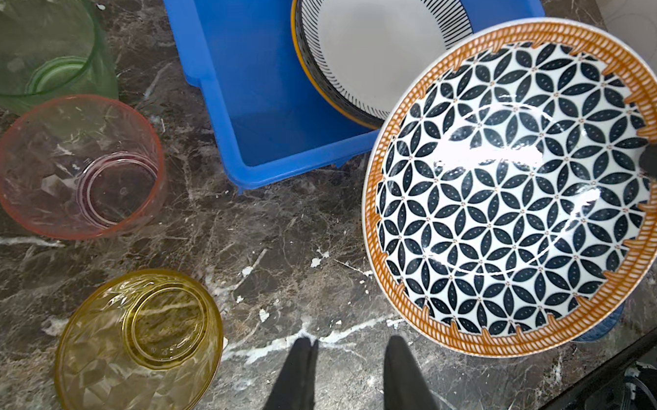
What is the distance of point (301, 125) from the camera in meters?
0.335

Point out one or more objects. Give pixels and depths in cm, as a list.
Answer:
- blue plastic bin (239,5): 33.2 cm
- blue-striped plate (385,30): 37.2 cm
- pink cup (79,167): 27.5 cm
- yellow cup (138,354): 27.6 cm

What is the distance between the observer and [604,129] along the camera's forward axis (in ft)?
0.672

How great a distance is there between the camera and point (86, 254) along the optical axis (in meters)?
0.278

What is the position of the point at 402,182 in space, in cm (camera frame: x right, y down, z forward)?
(5.0, -1.5, 21.9)

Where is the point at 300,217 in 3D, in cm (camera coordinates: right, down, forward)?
(-2.6, 1.0, 32.9)

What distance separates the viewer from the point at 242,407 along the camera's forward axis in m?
0.295

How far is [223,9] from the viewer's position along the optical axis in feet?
1.073

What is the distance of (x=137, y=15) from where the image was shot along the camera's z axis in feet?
1.012

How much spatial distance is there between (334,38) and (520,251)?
26.9cm

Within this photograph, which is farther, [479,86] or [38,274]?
[38,274]

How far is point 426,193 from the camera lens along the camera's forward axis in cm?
22.6

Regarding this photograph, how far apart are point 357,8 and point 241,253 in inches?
11.01

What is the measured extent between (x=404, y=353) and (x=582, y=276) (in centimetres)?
21.6

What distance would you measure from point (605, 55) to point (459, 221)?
0.129 metres

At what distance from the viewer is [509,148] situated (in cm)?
22.0

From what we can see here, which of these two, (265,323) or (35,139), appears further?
(265,323)
